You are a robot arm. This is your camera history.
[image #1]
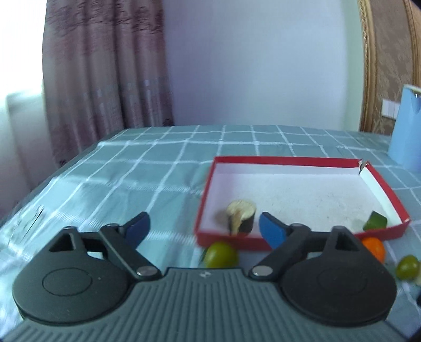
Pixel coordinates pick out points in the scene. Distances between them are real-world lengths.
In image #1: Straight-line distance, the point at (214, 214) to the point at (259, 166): 138 mm.
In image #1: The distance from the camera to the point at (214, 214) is 275 mm.
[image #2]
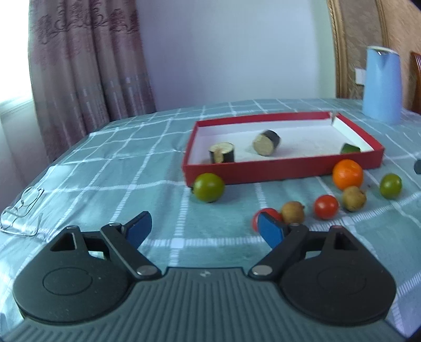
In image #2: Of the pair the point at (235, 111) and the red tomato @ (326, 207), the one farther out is the point at (235, 111).
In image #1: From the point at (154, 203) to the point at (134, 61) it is 923 mm.
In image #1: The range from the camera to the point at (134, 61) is 886 mm.
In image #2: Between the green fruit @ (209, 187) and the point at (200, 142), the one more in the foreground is the green fruit @ (209, 187).
